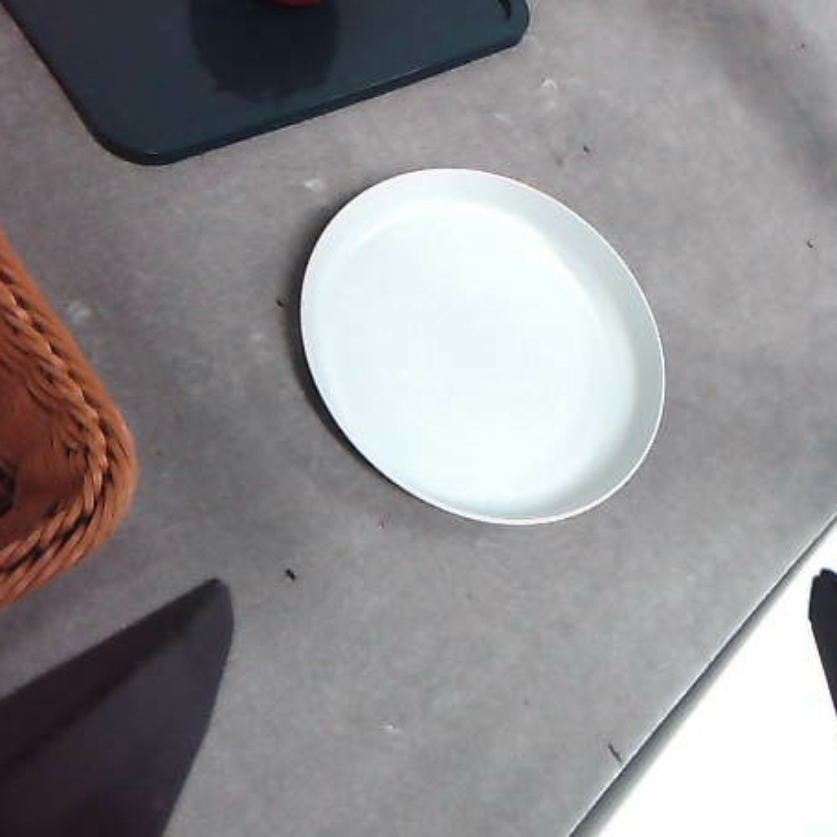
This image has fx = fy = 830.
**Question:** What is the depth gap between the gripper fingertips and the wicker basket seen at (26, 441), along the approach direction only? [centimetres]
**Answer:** 15.8 cm

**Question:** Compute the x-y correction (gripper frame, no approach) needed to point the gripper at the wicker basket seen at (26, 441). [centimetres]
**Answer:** Left 17.1 cm and down 4.3 cm

